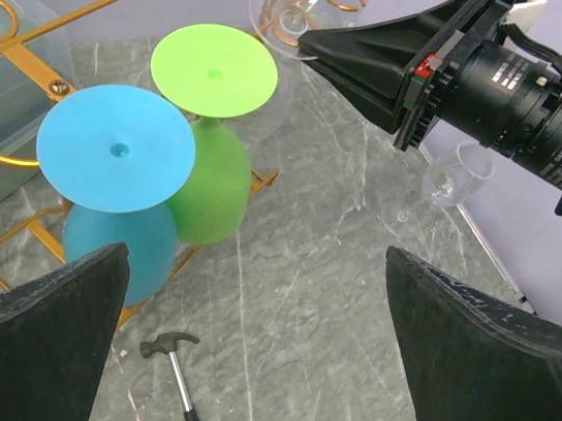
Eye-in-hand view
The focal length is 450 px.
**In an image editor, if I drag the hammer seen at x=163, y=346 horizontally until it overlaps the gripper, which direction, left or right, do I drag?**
right

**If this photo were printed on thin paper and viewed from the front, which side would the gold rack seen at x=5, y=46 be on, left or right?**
left

